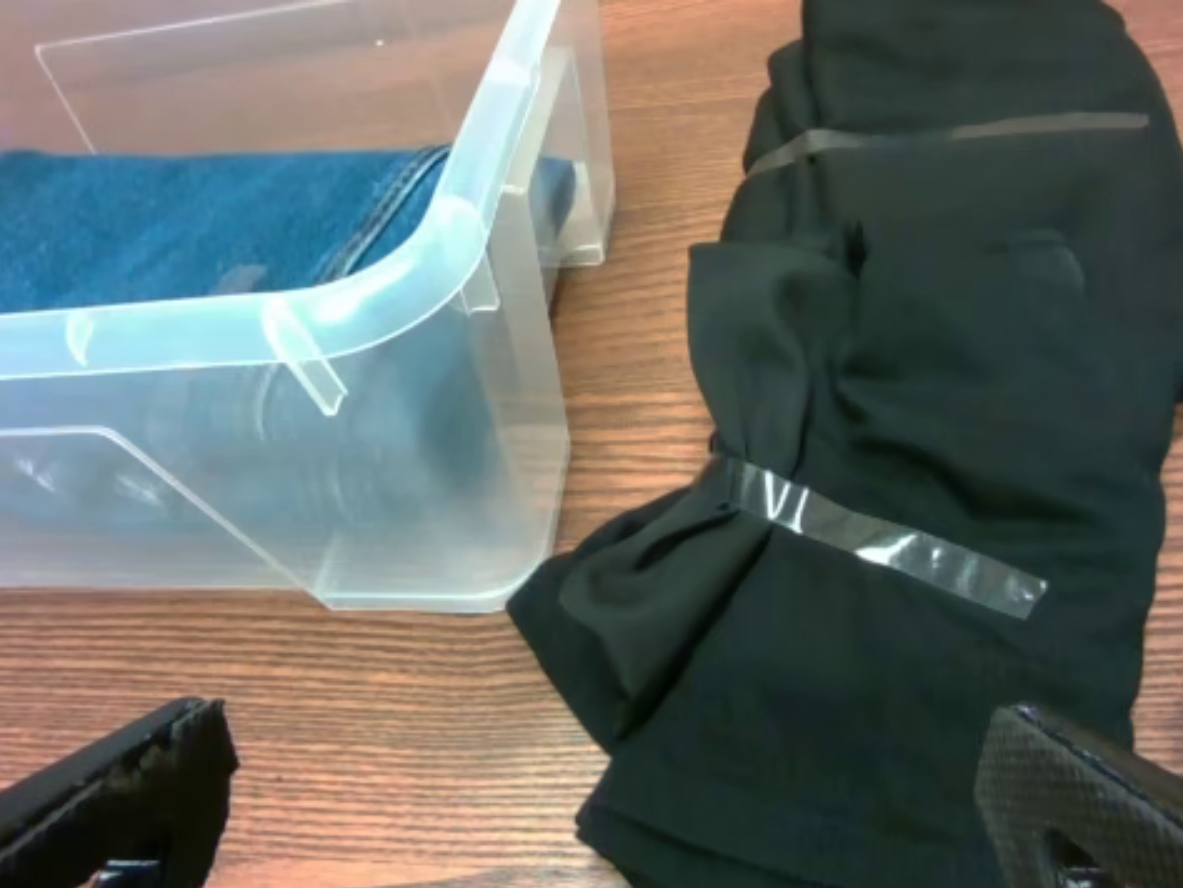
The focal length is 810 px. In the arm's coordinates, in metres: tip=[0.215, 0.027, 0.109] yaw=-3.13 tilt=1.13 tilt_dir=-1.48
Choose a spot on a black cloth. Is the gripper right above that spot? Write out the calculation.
Black cloth: at (966, 313)
Spot straight below the gripper: below the image
Error right in the image ≈ 0.092 m
Error up in the image ≈ 0.145 m
Image right, in the arm's axes = (cos(yaw), sin(yaw)) = (cos(-3.13), sin(-3.13)) = (-1.000, -0.012)
Image up, in the arm's axes = (-sin(yaw), cos(yaw)) = (0.012, -1.000)
Move = error right · image right + error up · image up = 0.092 · (-1.000, -0.012) + 0.145 · (0.012, -1.000) = (-0.090, -0.146) m
Target = tip + move = (0.215, 0.027) + (-0.090, -0.146) = (0.125, -0.119) m
Distance to move = √((-0.090)² + (-0.146)²) = 0.172 m
Lined up (within 0.02 m)? 0.172 ≥ 0.02, so no
